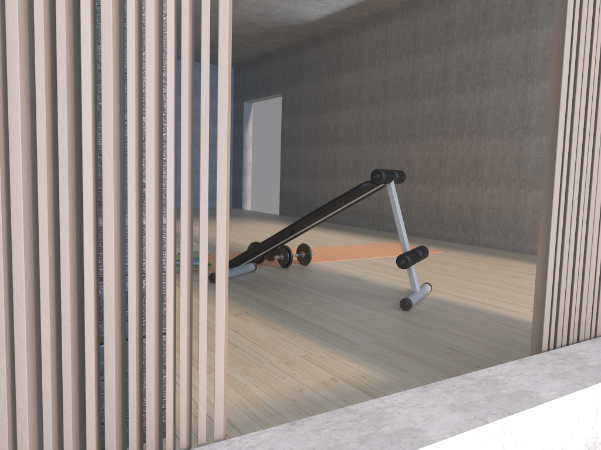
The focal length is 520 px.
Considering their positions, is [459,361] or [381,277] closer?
[459,361]

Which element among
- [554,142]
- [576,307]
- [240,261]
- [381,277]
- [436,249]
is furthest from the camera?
[436,249]

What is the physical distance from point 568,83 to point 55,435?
1387 mm

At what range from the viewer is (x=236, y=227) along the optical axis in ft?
22.0

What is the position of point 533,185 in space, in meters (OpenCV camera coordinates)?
(2.20, -0.38, 4.93)

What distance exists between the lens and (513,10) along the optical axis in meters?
5.05

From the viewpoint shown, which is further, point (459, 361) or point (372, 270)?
point (372, 270)

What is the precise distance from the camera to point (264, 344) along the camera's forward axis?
2.16 metres

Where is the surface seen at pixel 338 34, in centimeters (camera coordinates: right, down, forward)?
(54, -271, 739)

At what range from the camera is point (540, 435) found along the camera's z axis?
105 cm

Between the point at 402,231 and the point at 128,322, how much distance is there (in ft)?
7.62

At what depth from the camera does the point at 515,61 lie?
5.05 metres

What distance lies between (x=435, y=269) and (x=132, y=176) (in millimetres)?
3546

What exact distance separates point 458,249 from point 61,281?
192 inches

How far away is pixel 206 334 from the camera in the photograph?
86 cm

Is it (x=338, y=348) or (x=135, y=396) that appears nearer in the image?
(x=135, y=396)

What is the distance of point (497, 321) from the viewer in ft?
8.55

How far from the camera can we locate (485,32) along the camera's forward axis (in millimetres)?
5319

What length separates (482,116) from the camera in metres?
5.38

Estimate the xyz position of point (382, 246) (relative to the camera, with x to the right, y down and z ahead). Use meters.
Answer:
(0.82, 0.22, 5.22)

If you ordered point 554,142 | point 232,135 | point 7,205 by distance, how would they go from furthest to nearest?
point 232,135, point 554,142, point 7,205

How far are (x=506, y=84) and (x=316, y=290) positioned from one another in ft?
10.7

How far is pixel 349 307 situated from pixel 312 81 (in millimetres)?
5804
